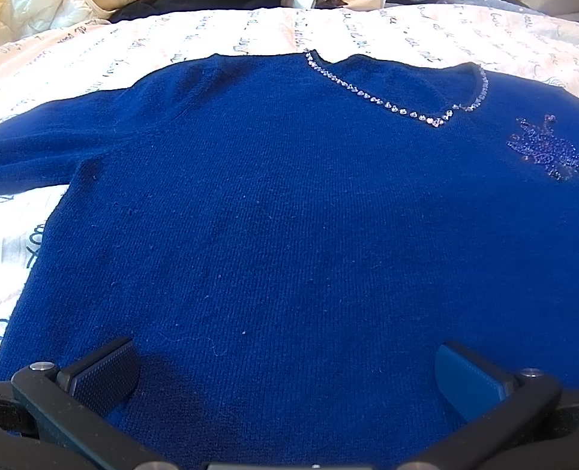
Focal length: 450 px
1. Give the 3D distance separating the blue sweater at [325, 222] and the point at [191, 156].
93 mm
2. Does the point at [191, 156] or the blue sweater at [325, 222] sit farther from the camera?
the point at [191, 156]
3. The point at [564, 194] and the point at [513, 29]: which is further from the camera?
the point at [513, 29]
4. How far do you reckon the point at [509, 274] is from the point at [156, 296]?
144 mm
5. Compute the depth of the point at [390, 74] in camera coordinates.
369 mm
